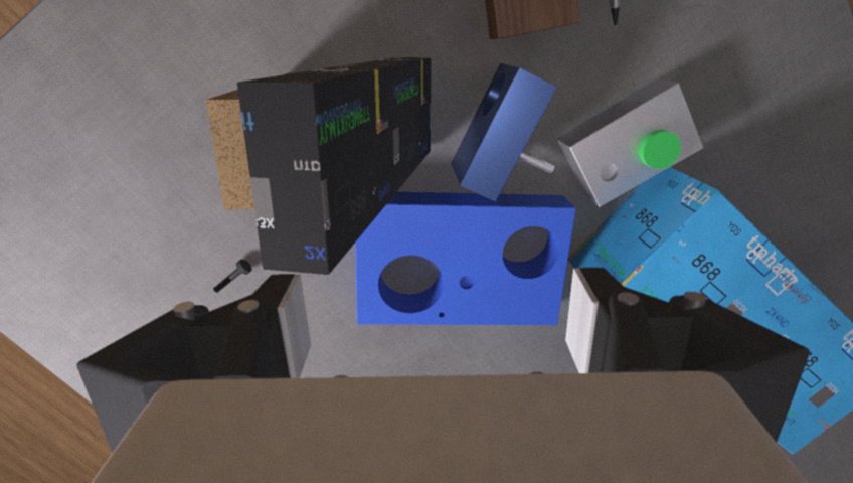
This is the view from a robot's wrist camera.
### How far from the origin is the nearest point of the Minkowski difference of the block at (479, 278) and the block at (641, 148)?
14 mm.

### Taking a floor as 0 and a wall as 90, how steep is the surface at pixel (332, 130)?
77°.

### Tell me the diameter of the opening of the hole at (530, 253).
41 mm.

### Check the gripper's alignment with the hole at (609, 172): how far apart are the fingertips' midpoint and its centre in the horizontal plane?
130 mm.

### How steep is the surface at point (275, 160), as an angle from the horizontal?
13°.

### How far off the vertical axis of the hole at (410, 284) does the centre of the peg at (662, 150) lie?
189 mm.

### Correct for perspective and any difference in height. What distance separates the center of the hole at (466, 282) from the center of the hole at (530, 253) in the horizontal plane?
50 mm.

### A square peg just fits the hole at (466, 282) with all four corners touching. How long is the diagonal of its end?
11 mm.

